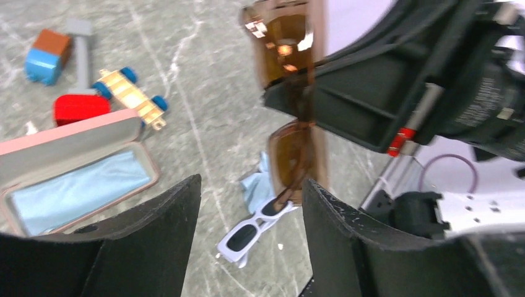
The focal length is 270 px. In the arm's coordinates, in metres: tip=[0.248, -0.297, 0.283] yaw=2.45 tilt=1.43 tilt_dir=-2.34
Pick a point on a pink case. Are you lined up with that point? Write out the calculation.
Pink case: pixel (43, 154)
Spot straight below the gripper: (166, 250)
Error right in the picture ≈ -0.157 m
Error up in the picture ≈ 0.078 m
Picture right, in the arm's axes = (cos(yaw), sin(yaw)) = (cos(2.45), sin(2.45)) = (-0.770, 0.638)
Picture up, in the arm's axes = (-sin(yaw), cos(yaw)) = (-0.638, -0.770)
Move = error right · picture right + error up · picture up = -0.157 · (-0.770, 0.638) + 0.078 · (-0.638, -0.770) = (0.071, -0.160) m
Target = tip + move = (0.248, -0.297) + (0.071, -0.160) = (0.319, -0.457) m
Distance to move = √(0.071² + (-0.160)²) = 0.175 m
Lined up (within 0.02 m)? 0.175 ≥ 0.02, so no
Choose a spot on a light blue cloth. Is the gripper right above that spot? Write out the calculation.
Light blue cloth: pixel (55, 201)
Spot straight below the gripper: (166, 250)
Error right in the picture ≈ -0.139 m
Error up in the picture ≈ 0.043 m
Picture right, in the arm's axes = (cos(yaw), sin(yaw)) = (cos(2.45), sin(2.45)) = (-0.770, 0.638)
Picture up, in the arm's axes = (-sin(yaw), cos(yaw)) = (-0.638, -0.770)
Move = error right · picture right + error up · picture up = -0.139 · (-0.770, 0.638) + 0.043 · (-0.638, -0.770) = (0.080, -0.122) m
Target = tip + move = (0.248, -0.297) + (0.080, -0.122) = (0.328, -0.419) m
Distance to move = √(0.080² + (-0.122)²) = 0.146 m
Lined up (within 0.02 m)? 0.146 ≥ 0.02, so no
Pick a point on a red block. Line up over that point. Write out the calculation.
Red block: pixel (75, 107)
Spot straight below the gripper: (166, 250)
Error right in the picture ≈ -0.152 m
Error up in the picture ≈ 0.158 m
Picture right, in the arm's axes = (cos(yaw), sin(yaw)) = (cos(2.45), sin(2.45)) = (-0.770, 0.638)
Picture up, in the arm's axes = (-sin(yaw), cos(yaw)) = (-0.638, -0.770)
Move = error right · picture right + error up · picture up = -0.152 · (-0.770, 0.638) + 0.158 · (-0.638, -0.770) = (0.016, -0.219) m
Target = tip + move = (0.248, -0.297) + (0.016, -0.219) = (0.264, -0.516) m
Distance to move = √(0.016² + (-0.219)²) = 0.220 m
Lined up already (within 0.02 m)? 0.220 ≥ 0.02, so no
